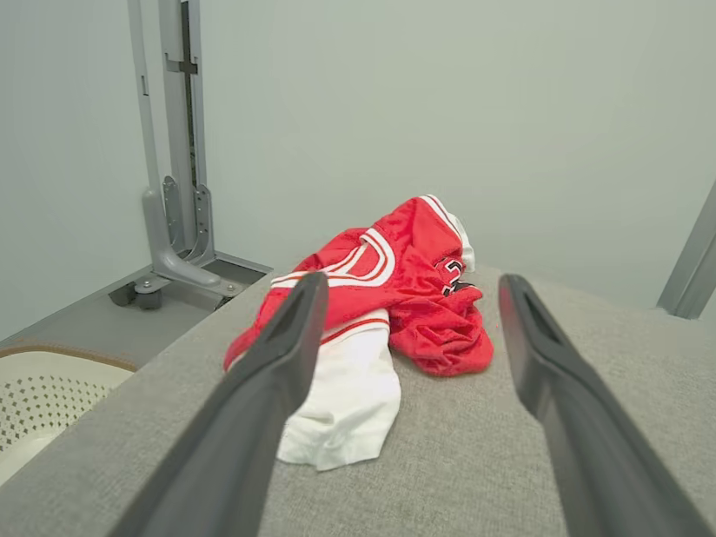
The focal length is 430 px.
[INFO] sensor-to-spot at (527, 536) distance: 21.8 cm
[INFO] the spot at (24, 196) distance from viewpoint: 71.7 cm
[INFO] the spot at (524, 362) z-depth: 8.3 cm
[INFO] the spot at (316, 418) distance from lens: 26.0 cm
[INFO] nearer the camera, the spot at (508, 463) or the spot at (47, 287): the spot at (508, 463)
